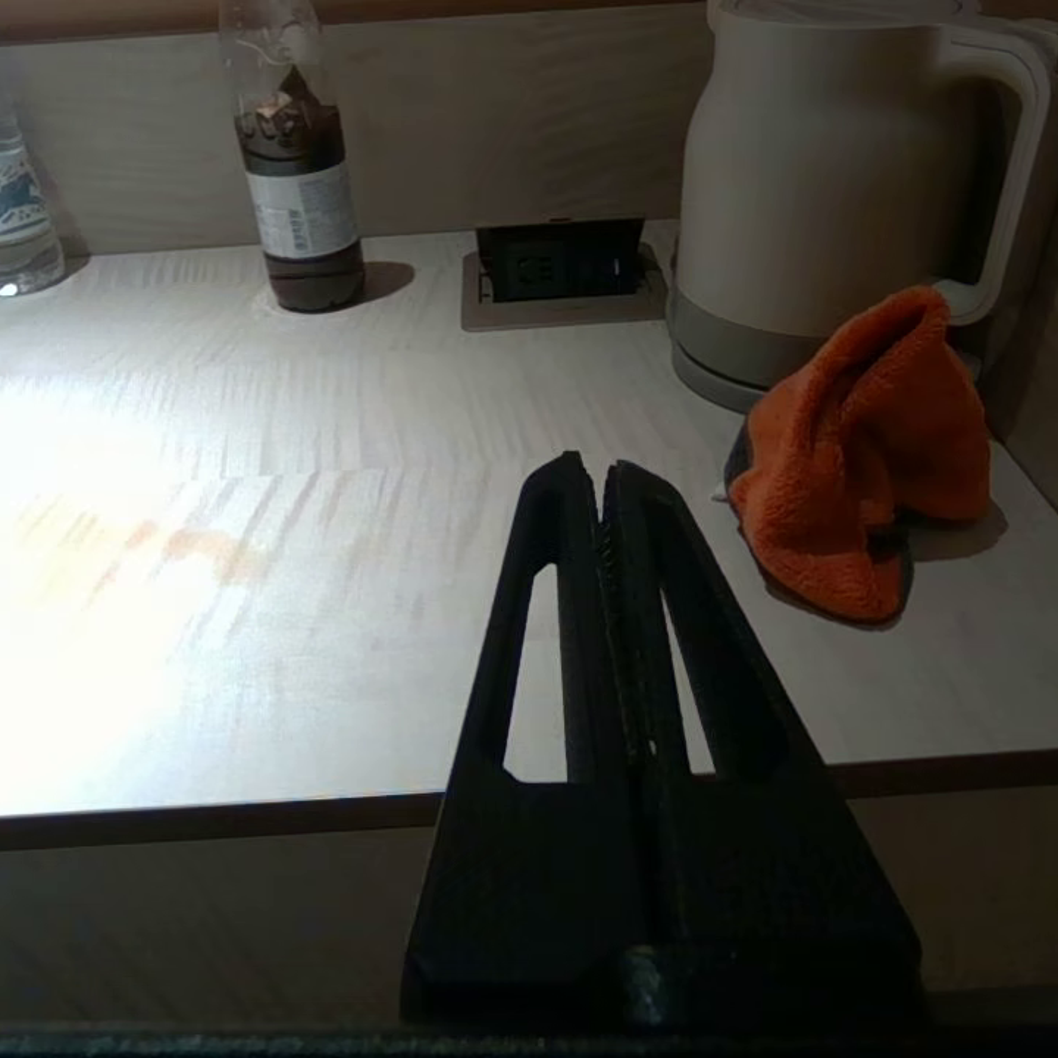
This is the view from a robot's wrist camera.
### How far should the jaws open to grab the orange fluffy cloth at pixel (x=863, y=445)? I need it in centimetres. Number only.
10.7

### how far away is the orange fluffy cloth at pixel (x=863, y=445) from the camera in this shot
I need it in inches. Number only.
14.8

